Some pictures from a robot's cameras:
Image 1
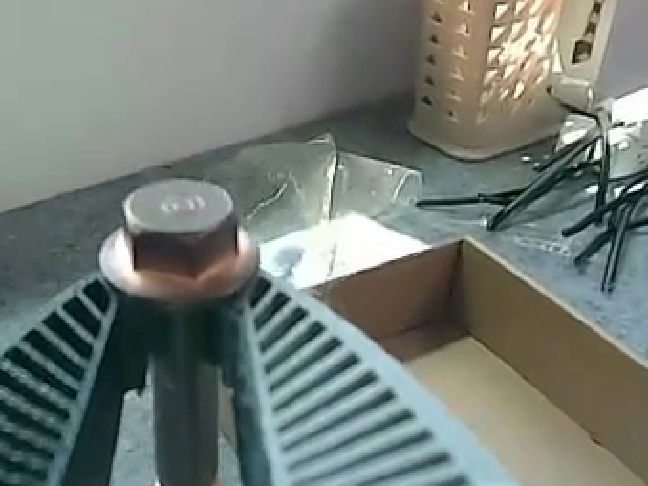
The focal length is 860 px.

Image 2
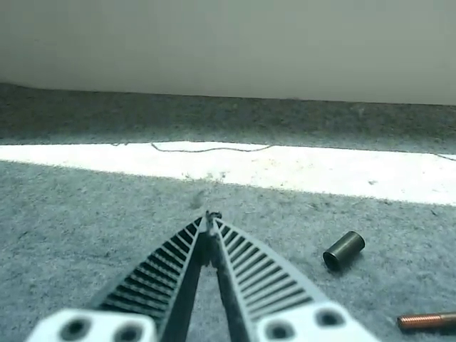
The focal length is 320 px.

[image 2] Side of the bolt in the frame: right.
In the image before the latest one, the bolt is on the left.
